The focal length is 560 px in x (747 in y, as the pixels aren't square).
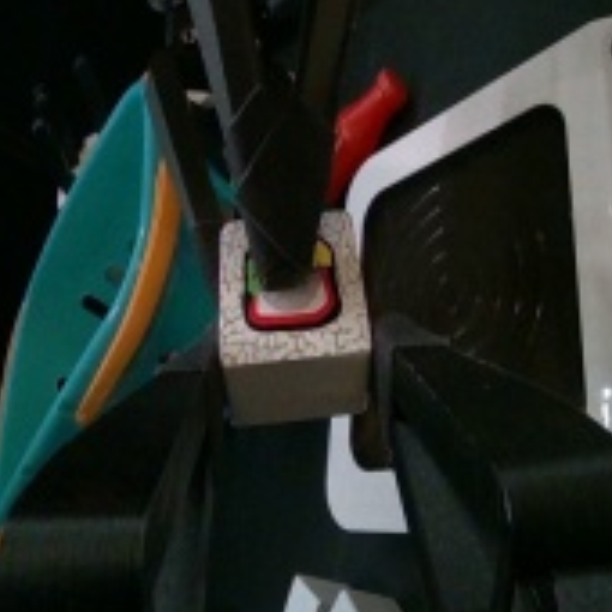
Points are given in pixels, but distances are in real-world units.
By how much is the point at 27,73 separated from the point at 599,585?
66.8 centimetres

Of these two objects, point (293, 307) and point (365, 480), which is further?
point (365, 480)

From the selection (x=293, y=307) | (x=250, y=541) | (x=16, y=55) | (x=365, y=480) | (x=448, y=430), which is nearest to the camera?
(x=448, y=430)

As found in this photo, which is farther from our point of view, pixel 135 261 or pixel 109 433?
pixel 135 261

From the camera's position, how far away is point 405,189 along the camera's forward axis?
0.30m

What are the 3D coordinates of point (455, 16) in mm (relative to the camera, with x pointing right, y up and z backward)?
(95, 138, -351)

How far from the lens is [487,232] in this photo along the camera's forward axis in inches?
10.07

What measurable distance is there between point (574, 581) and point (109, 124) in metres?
0.41

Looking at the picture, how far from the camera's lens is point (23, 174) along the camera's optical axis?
607mm

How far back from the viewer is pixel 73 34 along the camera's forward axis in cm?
62.4

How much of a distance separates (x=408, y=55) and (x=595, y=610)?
13.54 inches

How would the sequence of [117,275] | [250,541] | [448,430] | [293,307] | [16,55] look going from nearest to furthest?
[448,430]
[293,307]
[250,541]
[117,275]
[16,55]

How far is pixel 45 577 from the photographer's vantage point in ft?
0.23

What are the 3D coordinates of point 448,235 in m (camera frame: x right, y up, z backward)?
(0.068, 0.026, -0.273)

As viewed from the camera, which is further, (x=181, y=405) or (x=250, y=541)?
(x=250, y=541)

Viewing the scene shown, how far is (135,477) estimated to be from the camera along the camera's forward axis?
0.08m

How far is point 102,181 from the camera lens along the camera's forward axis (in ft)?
1.47

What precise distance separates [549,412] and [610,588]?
2.0 cm

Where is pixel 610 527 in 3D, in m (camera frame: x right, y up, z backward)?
(0.039, -0.021, -0.075)

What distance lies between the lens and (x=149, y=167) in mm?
329

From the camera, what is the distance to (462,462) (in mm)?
86

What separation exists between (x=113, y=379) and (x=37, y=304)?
23.9 cm

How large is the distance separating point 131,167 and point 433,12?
9.70 inches
